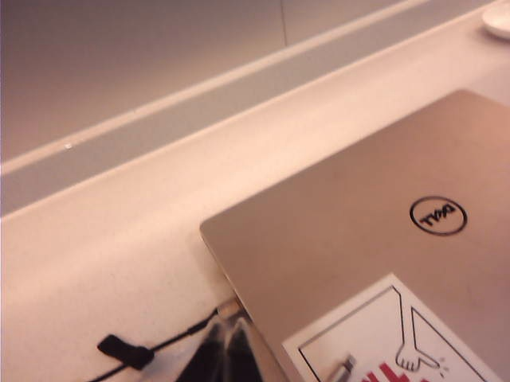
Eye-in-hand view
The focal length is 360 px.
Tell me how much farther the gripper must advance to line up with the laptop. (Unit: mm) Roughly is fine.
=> 180 millimeters
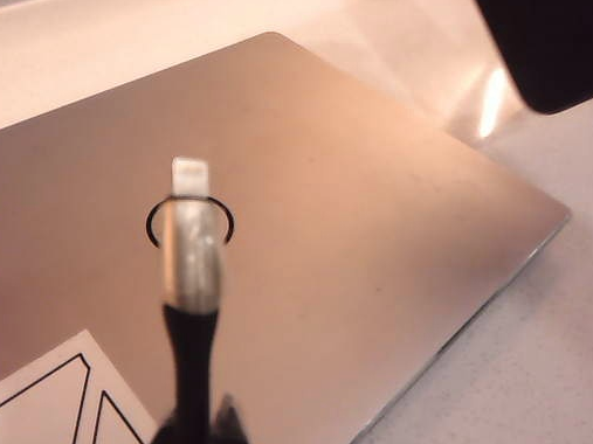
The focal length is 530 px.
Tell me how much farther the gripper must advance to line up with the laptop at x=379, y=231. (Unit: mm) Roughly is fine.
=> 151 millimeters
